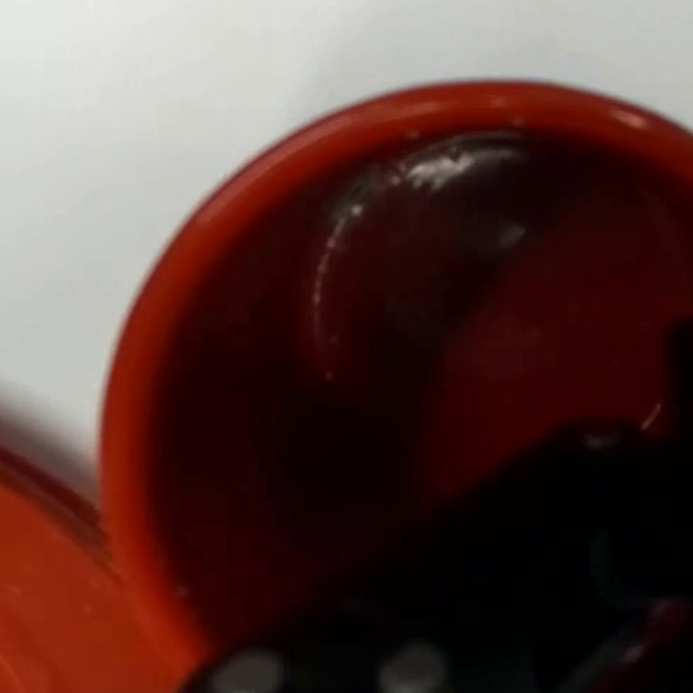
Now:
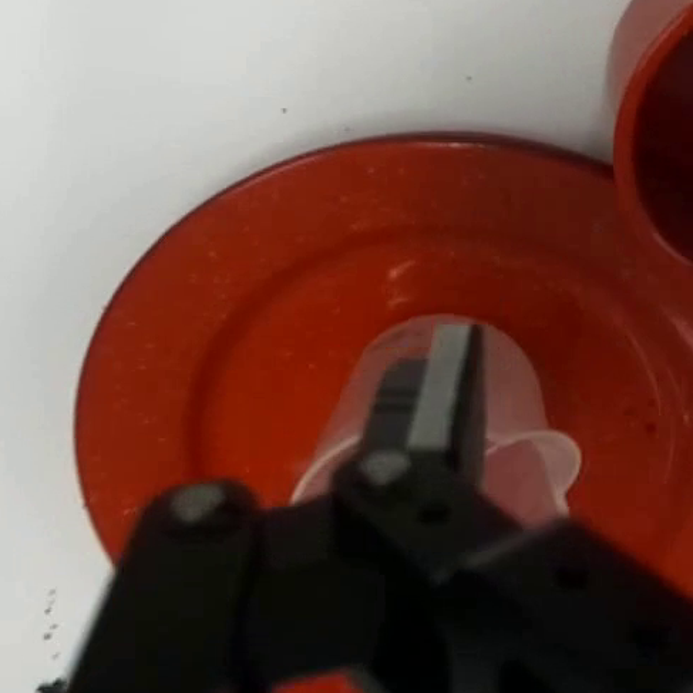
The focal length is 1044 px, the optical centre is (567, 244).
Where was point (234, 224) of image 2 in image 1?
out of view
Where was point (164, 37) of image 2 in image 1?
out of view
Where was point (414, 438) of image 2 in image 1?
on the gripper
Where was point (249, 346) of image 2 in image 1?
out of view
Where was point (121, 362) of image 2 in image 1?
out of view
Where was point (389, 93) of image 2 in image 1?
out of view
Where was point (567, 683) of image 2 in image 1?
on the gripper
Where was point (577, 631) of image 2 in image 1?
on the gripper
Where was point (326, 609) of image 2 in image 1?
on the gripper
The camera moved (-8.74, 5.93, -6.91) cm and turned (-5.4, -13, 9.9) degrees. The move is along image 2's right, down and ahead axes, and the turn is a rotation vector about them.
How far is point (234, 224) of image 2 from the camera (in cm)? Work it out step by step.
In image 1: out of view, so can't triangulate
Depth ≈ 33.8 cm
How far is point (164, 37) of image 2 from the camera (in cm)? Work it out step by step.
In image 1: out of view, so can't triangulate
Depth ≈ 33.7 cm
